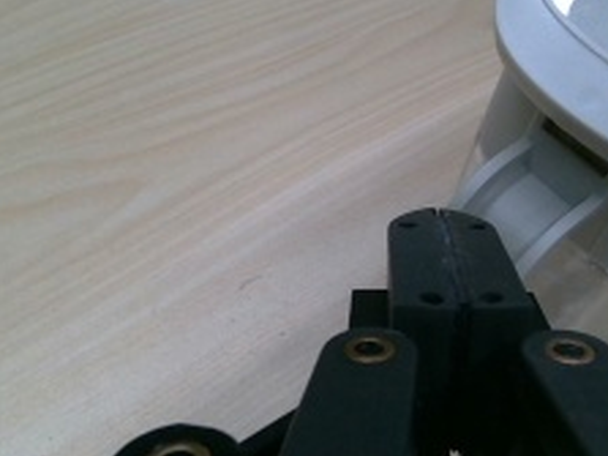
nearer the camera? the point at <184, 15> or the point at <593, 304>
The point at <593, 304>.
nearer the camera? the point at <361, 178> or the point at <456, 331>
The point at <456, 331>.
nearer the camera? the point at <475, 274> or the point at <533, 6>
The point at <475, 274>.
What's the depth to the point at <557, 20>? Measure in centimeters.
12.0cm.
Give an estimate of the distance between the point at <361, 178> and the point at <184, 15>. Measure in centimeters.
12.4cm.
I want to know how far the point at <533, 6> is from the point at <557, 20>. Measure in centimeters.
0.7cm.
